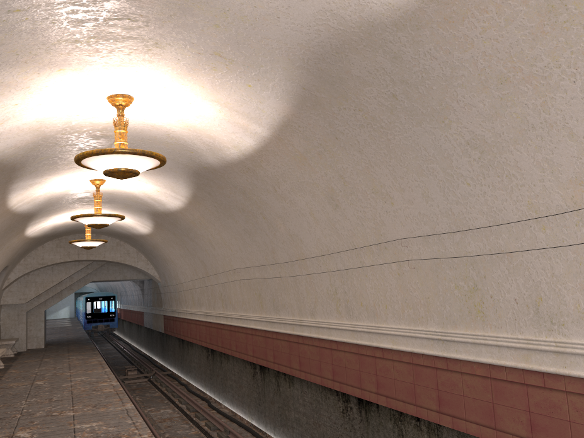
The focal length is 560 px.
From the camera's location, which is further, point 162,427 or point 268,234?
point 162,427

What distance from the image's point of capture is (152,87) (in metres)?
6.15

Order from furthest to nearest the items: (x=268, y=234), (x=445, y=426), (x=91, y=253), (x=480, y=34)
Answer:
(x=91, y=253) > (x=268, y=234) > (x=445, y=426) > (x=480, y=34)

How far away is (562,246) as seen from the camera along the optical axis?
4028 millimetres

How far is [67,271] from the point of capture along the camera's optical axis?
20.1 m

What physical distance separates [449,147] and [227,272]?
827cm

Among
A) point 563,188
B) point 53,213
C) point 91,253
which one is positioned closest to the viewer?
point 563,188

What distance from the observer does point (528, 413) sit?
454 cm

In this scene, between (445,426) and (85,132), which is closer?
(445,426)

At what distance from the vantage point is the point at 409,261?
5.88 m

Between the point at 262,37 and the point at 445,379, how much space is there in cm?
368

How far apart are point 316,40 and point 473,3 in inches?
55.8

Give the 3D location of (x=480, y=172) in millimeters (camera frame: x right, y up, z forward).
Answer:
(1523, 371, 4512)

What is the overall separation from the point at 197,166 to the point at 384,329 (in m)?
4.03

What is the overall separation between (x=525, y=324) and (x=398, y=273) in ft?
5.81

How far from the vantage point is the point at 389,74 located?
14.8ft

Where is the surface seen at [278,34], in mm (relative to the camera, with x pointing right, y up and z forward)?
(-111, 1542, 4652)

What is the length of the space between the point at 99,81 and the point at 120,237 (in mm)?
14171

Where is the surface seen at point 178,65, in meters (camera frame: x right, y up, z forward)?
(-1.13, 1.53, 5.54)

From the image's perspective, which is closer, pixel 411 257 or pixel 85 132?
pixel 411 257

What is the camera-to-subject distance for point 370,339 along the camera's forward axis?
22.4 feet

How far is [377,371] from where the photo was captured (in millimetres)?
6729

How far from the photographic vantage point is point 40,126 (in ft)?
22.2
